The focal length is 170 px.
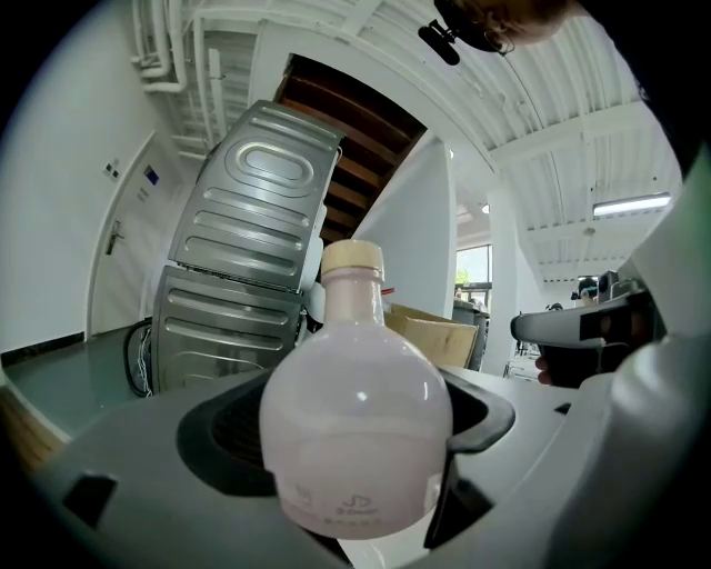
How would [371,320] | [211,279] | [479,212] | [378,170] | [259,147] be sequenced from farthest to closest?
[479,212], [378,170], [259,147], [211,279], [371,320]

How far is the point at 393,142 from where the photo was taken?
1253 millimetres

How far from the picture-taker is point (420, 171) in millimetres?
1294

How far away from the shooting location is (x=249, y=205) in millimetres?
486

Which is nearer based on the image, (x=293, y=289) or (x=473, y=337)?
(x=293, y=289)

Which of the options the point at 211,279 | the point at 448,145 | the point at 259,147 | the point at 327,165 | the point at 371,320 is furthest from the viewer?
the point at 448,145

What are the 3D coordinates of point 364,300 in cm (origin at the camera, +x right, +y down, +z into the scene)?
(0.5, 0.7, 8.1)

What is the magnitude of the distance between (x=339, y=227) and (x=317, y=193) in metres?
1.367

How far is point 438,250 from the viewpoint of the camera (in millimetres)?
1019

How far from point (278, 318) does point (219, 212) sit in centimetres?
40.9

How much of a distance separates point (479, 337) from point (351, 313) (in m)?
1.857

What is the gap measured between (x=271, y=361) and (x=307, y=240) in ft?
1.472

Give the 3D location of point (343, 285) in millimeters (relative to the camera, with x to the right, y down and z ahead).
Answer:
(-6, 0, 83)

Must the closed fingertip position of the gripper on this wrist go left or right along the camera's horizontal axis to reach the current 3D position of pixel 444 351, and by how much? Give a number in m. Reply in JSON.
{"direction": "right", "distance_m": 0.314}

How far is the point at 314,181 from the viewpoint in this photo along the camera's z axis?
603mm

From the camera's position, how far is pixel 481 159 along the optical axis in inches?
44.03

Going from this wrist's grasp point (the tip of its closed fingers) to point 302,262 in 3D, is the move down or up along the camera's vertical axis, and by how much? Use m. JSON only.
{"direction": "up", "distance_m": 0.135}

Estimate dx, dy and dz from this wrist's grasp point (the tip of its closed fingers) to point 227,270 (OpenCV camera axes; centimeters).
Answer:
(-41.5, -10.1, 34.7)

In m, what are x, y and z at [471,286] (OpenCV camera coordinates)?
(3.375, 0.017, 4.317)

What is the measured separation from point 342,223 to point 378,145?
89.7cm

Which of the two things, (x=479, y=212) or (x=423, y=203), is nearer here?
(x=423, y=203)

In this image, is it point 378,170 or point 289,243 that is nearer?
point 289,243

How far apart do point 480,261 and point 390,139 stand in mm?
4491

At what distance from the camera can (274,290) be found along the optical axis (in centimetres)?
53.2

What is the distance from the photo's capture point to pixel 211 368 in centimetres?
41.5

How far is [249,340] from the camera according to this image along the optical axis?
484 millimetres

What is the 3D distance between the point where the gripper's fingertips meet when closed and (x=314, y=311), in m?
1.162
